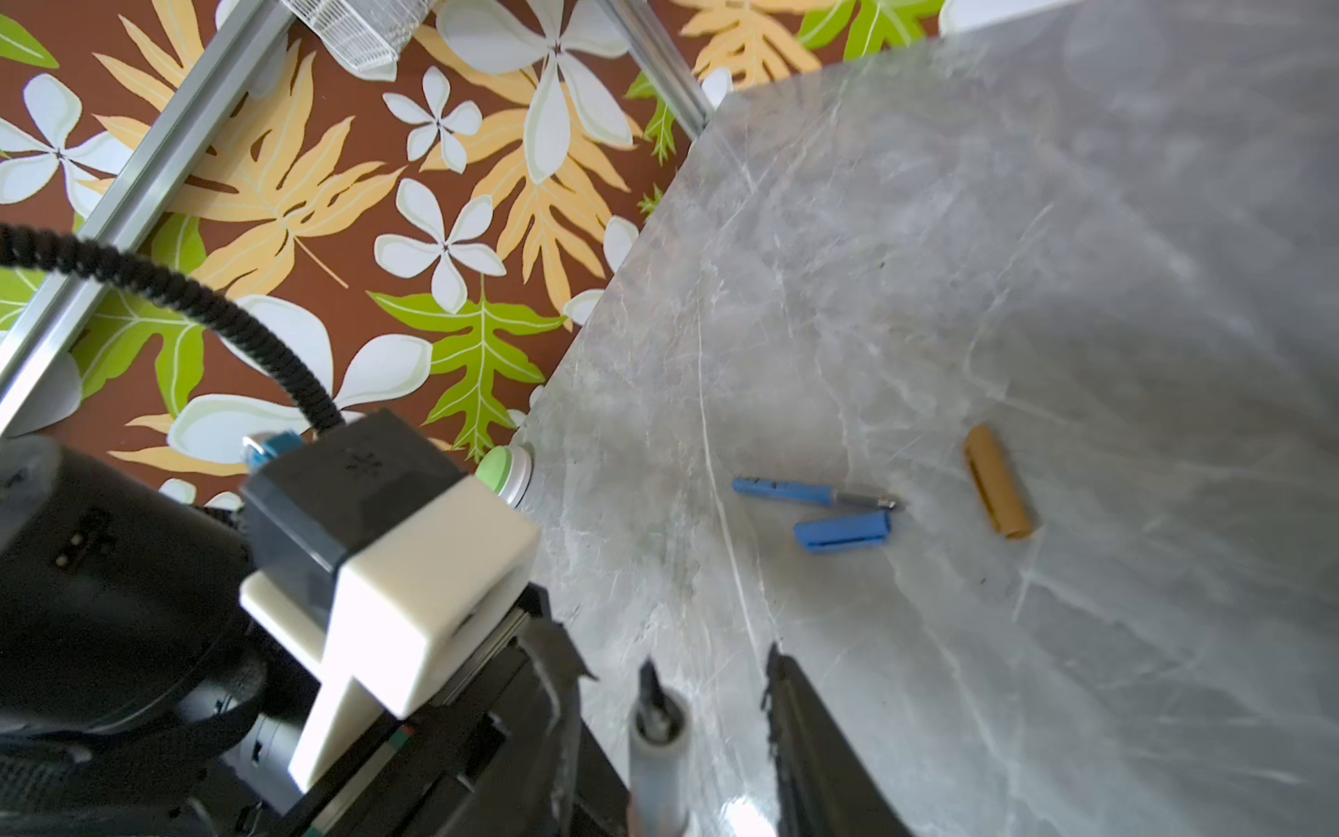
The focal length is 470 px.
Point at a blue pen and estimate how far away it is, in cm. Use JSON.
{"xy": [820, 495], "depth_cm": 30.6}
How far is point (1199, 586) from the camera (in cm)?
19.2
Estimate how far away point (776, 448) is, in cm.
35.6
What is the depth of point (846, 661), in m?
0.264
